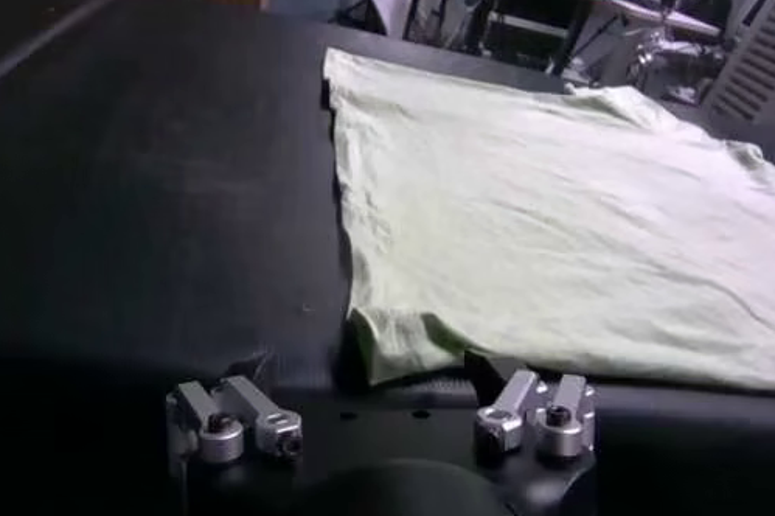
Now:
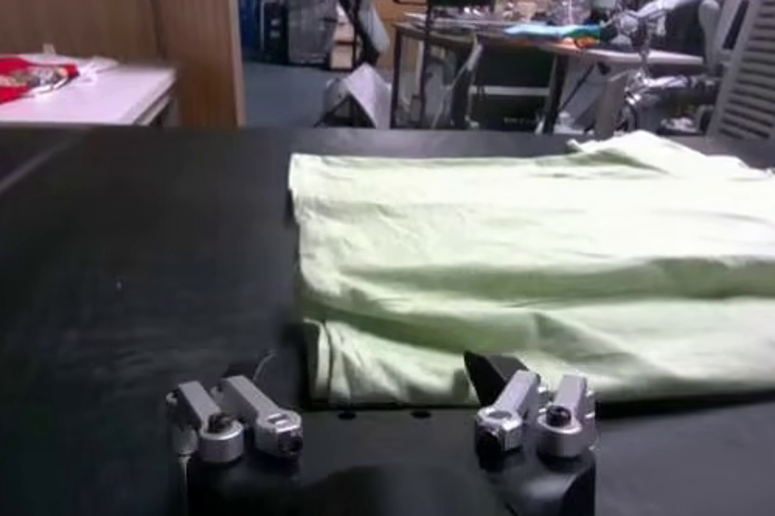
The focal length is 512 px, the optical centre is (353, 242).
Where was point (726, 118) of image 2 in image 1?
[721, 95]
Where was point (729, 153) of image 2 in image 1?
[698, 121]
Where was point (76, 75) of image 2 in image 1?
out of view
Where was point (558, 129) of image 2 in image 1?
[567, 74]
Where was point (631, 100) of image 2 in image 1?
[642, 59]
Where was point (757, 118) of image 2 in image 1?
[748, 100]
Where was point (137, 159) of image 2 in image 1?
[180, 24]
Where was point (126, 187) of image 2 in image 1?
[174, 48]
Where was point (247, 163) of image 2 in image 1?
[279, 48]
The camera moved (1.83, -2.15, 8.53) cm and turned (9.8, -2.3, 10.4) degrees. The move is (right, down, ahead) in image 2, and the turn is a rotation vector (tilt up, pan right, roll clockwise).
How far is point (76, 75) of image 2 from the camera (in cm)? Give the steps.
Same point in image 1: out of view, so can't triangulate
Depth ≈ 85.2 cm
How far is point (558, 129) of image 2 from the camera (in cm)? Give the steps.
Same point in image 1: (567, 74)
Lens distortion: small
With the camera's turn undone = (567, 74) rotated by (-9.8, 2.3, -10.4) degrees = (556, 128)
Shift in x = 556 - 558 = -2 px, too small to triangulate
Depth ≈ 282.2 cm
